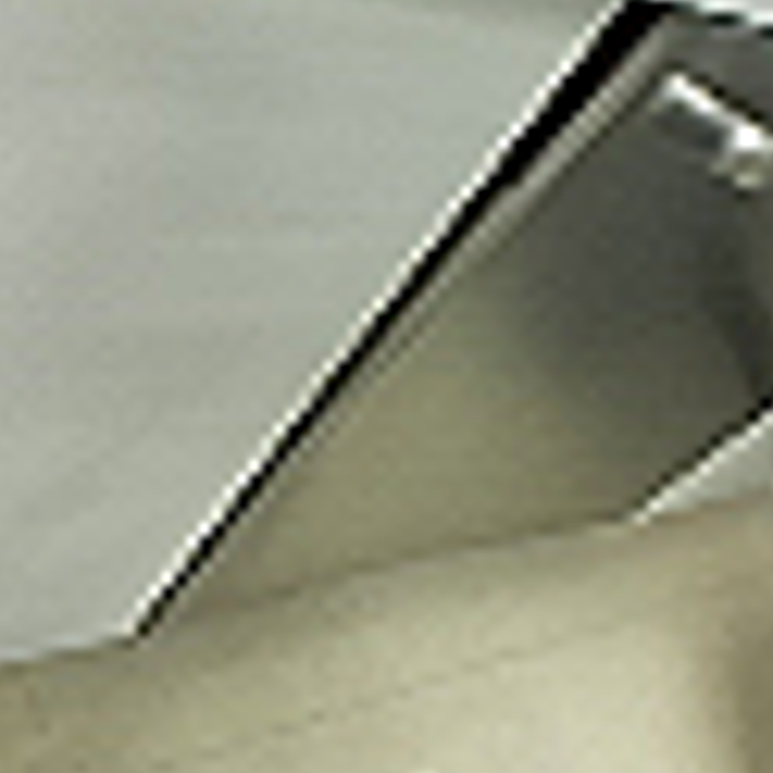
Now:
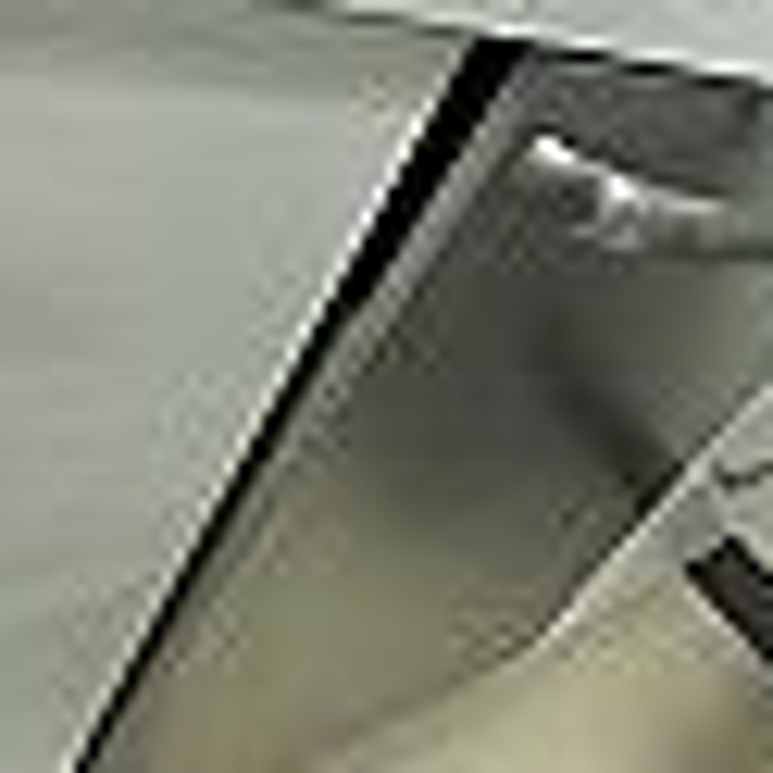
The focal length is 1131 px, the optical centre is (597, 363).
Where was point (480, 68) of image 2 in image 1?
[635, 13]
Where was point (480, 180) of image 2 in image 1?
[623, 103]
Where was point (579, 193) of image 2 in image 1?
[705, 129]
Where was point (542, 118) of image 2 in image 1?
[678, 61]
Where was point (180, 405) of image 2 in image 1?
[361, 235]
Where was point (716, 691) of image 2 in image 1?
out of view
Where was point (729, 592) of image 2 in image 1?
out of view
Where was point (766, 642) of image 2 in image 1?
out of view
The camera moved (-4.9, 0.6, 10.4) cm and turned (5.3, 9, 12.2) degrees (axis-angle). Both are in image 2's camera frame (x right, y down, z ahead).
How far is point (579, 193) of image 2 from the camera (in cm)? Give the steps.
Same point in image 1: (705, 129)
Lens distortion: small
Corrected for the turn = (705, 129) rotated by (-5.3, -9, -12.2) degrees = (488, 237)
Parallax in x = 488 - 579 = -91 px
Pixels from centre = 488 - 597 = -109 px
Depth = (focal length * move right - pixels from centre * move ahead) / parallax = (1131 * (-4.9) - (-109) * 10.4) / (-91) = (-5541.9 - (-1133.6)) / (-91) = -4408.3 / (-91) = 48.4 cm
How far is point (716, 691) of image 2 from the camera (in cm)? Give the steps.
Same point in image 1: out of view, so can't triangulate
Depth ~ 156.1 cm
